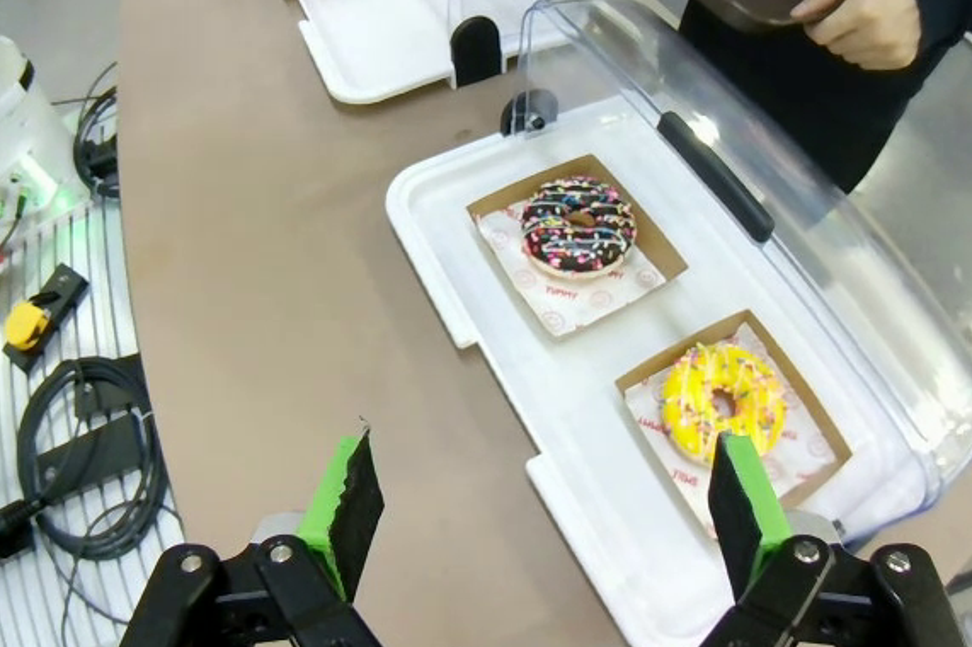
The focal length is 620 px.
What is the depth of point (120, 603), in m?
0.460
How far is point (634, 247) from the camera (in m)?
0.512
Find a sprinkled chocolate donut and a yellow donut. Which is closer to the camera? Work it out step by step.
Sprinkled chocolate donut: at (577, 222), depth ≈ 49.3 cm
Yellow donut: at (726, 368), depth ≈ 43.1 cm
Comparison: 43.1 < 49.3
Closer to the camera: yellow donut
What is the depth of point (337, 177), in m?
0.561
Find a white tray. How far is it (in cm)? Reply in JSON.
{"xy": [651, 562], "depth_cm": 38.6}
